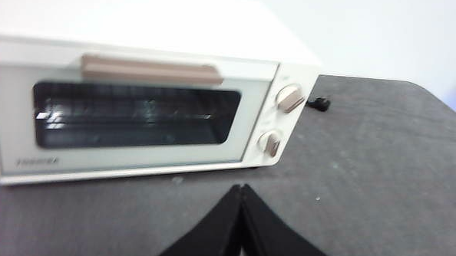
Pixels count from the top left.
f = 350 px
Question: sideways move needed to align with the oven handle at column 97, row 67?
A: right by 12.8 cm
B: left by 12.8 cm
Answer: B: left by 12.8 cm

Question: vertical gripper-frame offset to the oven handle (centimetres)?
Answer: up by 1.1 cm

